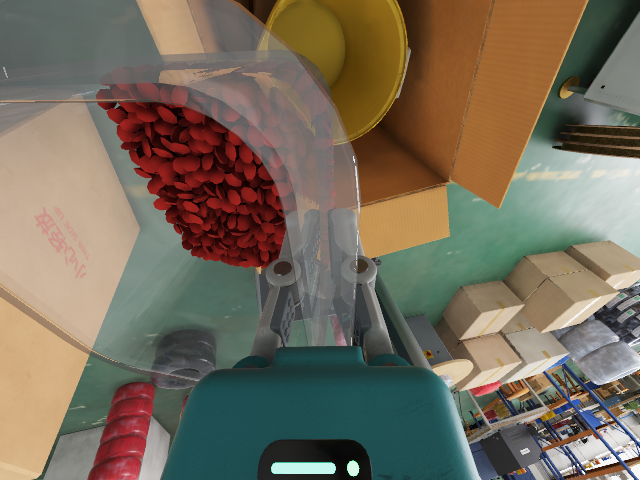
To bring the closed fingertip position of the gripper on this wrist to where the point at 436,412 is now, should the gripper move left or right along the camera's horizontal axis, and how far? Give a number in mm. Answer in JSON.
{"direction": "right", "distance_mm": 21}

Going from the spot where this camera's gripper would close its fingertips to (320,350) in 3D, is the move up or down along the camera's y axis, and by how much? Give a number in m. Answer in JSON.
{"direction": "down", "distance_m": 0.028}

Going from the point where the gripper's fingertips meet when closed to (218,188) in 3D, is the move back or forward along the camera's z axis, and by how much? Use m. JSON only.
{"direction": "forward", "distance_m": 0.030}

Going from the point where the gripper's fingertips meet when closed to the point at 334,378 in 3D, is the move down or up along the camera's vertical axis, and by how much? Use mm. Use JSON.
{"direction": "down", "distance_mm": 31}

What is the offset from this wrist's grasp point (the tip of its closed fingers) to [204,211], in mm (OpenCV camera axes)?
(-72, -16, 43)

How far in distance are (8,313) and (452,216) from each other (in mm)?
1773

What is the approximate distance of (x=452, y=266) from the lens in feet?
6.34

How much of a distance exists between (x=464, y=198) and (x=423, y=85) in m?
1.10

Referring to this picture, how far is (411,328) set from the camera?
2.19m

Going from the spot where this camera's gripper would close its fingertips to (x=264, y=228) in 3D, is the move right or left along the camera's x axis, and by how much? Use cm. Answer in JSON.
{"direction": "left", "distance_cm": 3.7}

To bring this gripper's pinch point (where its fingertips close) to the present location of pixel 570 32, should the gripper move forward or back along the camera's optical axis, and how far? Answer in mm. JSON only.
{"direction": "forward", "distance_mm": 194}

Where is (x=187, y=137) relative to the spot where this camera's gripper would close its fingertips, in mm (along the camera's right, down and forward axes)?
(-68, -51, 14)

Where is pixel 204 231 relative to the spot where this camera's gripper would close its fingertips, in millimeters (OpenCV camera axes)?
(-84, -5, 70)

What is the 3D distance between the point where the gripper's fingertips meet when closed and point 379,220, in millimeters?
478

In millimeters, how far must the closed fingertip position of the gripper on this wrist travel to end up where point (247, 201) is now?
60

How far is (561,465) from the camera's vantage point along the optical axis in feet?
24.23

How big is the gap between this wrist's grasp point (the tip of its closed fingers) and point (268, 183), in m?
0.05

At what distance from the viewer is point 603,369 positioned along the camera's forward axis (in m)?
2.10

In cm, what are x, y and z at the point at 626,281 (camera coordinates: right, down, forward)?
(243.1, 32.9, 208.6)

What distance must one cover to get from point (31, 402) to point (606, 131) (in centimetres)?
199.8
